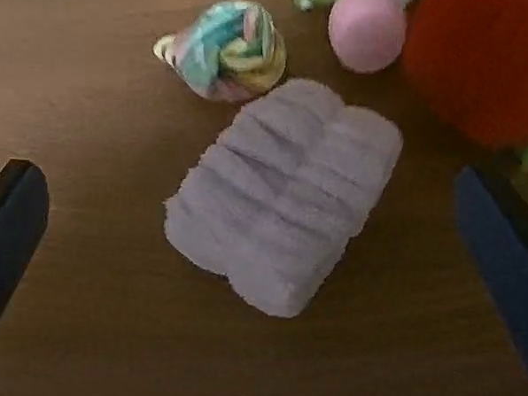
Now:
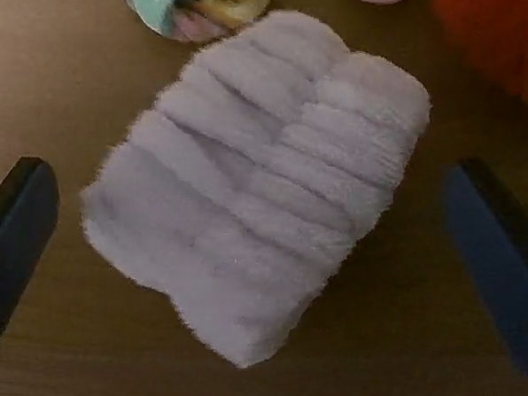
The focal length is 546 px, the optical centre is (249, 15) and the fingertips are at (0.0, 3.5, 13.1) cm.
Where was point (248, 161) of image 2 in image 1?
[283, 176]
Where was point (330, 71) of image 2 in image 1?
[334, 117]
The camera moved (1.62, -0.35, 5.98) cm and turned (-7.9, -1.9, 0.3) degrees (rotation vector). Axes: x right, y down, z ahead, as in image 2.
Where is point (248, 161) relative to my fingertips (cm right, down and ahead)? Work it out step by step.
Match in image 1: (283, 176)
Lens distortion: small
Without the rotation = (283, 176) rotated by (7.9, 1.9, -0.3) degrees = (301, 97)
Parallax in y = 97 - 161 = -64 px
Pixels from centre = 97 - 15 = 82 px
Depth = (focal length * move down - pixels from centre * move ahead) / parallax = (546 * (-0.35) - 82 * 5.98) / (-64) = (-191.1 - 490.36) / (-64) = -681.46 / (-64) = 10.6 cm
Right of the camera = (x - centre x) * depth / focal length = (248 - 249) * 10.6 / 546 = 0.0 cm
Down from the camera = (y - centre y) * depth / focal length = (161 - 15) * 10.6 / 546 = 2.8 cm
Offset = (right, down, depth) - fingertips = (0.0, 2.8, 10.6) - (0.0, 3.5, 13.1) = (0.0, -0.7, -2.5) cm
Would closing now pinch that exact spot? maybe
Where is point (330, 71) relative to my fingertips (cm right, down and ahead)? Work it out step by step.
Match in image 1: (334, 117)
Lens distortion: too large to triangulate
Depth ≈ 12.3 cm
Right of the camera = (x - centre x) * depth / focal length = (330 - 249) * 12.3 / 546 = 1.8 cm
Down from the camera = (y - centre y) * depth / focal length = (71 - 15) * 12.3 / 546 = 1.3 cm
Offset = (right, down, depth) - fingertips = (1.8, 1.3, 12.3) - (0.0, 3.5, 13.1) = (1.8, -2.2, -0.8) cm
Would closing now pinch that exact spot? no
